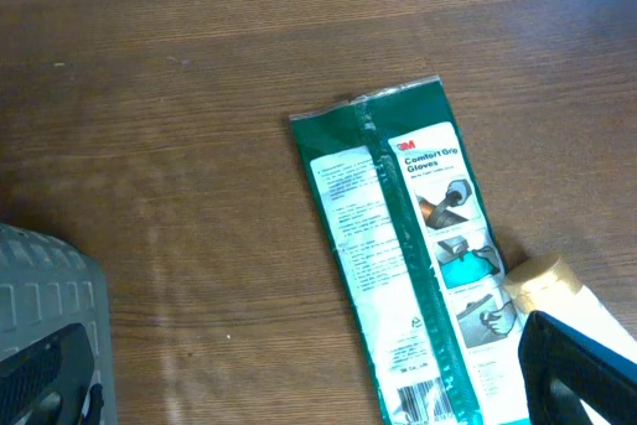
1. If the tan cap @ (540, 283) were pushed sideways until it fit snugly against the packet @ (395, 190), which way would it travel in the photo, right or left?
Left.
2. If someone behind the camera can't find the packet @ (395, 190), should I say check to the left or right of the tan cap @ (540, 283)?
Left.
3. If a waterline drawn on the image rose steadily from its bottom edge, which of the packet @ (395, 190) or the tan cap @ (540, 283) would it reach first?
The tan cap.
